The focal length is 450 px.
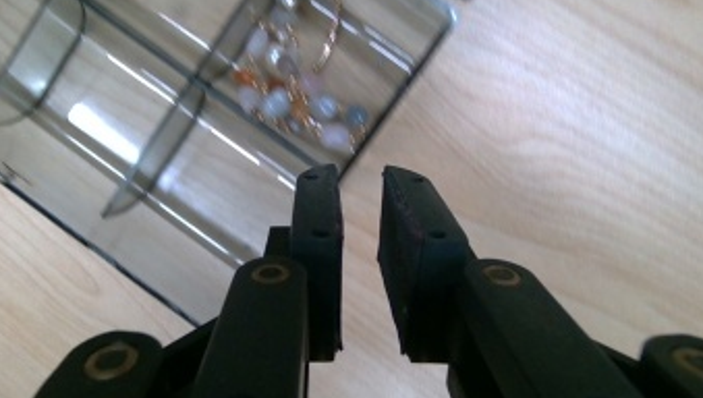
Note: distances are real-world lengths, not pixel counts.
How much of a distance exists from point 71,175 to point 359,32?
0.132 m

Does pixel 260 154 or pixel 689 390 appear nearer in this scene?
pixel 689 390

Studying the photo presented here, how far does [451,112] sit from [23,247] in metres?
0.186

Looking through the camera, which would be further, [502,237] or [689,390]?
[502,237]

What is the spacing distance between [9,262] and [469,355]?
200 mm

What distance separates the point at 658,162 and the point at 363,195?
111 mm

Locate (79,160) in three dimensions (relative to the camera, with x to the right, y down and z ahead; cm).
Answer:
(-11.3, -1.6, 17.9)

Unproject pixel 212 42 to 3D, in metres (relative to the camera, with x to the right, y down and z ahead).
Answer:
(-0.055, -0.062, 0.173)

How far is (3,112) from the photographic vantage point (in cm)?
17.8

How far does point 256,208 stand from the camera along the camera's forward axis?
0.588 ft

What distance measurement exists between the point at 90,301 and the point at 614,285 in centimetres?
21.2

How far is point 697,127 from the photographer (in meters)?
0.174

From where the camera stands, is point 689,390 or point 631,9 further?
point 631,9

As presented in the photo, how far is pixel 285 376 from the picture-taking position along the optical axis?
0.167 ft

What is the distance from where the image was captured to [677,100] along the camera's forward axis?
0.566 ft

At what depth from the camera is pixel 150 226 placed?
182mm

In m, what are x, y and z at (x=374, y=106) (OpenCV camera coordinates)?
(0.009, -0.035, 0.173)

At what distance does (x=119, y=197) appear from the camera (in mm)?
181

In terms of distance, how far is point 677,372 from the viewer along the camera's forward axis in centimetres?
5.6

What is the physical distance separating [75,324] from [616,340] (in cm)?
22.1

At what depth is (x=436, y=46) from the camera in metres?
0.172
